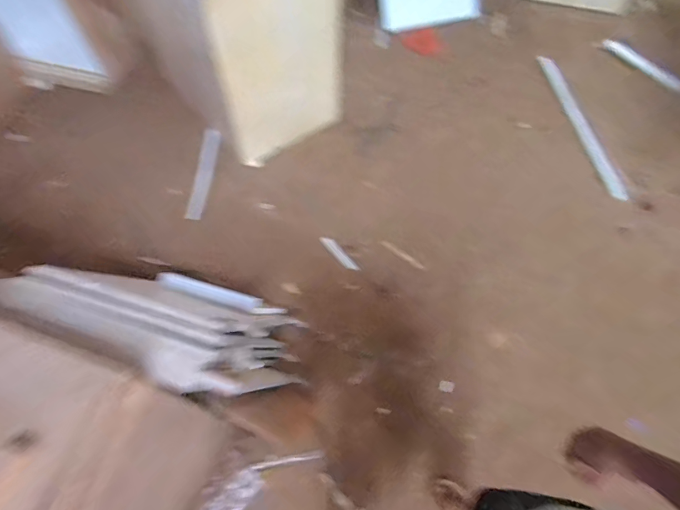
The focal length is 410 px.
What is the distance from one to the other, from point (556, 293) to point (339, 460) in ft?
3.565

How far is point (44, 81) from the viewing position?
2257 millimetres

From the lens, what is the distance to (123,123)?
2.299 m

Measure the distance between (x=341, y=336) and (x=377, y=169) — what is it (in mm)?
967

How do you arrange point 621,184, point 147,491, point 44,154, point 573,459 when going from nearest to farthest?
point 573,459 → point 147,491 → point 621,184 → point 44,154

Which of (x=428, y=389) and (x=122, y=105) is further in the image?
(x=122, y=105)

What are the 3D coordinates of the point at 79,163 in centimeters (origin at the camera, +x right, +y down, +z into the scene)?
(-143.0, -50.1, 224.9)

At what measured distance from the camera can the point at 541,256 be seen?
1741mm

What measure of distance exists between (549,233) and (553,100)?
85.5 centimetres

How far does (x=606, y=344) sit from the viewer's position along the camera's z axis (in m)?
1.607

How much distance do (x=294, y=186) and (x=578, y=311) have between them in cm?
140.5

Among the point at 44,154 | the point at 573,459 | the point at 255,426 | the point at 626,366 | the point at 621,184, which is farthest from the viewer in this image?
the point at 44,154

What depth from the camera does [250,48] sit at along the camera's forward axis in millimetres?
1673

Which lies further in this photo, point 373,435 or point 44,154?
point 44,154

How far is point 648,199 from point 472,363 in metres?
1.168

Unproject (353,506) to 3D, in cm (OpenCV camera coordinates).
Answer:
(4.4, 82.0, 133.8)

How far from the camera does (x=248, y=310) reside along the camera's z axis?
1338 mm

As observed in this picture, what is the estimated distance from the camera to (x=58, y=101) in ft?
7.018

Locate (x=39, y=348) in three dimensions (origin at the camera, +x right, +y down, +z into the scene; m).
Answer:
(-0.507, 0.158, 0.691)

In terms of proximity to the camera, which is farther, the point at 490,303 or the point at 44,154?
the point at 44,154

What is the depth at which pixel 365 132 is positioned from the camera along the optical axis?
2142mm

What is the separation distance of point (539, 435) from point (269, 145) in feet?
5.527

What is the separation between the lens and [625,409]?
5.029ft
